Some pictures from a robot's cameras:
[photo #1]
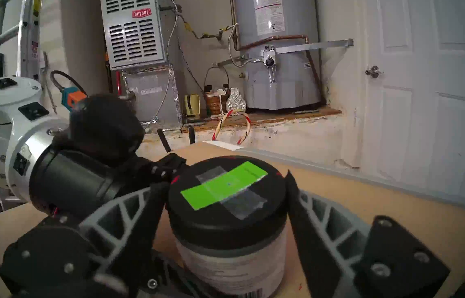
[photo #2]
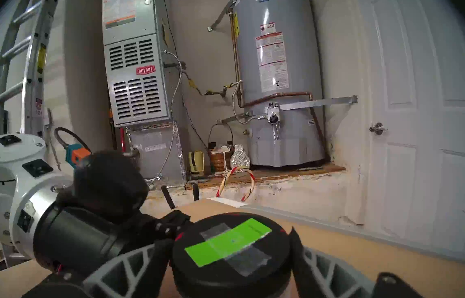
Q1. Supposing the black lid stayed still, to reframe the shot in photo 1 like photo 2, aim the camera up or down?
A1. Up.

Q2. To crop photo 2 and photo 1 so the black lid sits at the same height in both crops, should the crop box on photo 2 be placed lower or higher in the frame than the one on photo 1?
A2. Lower.

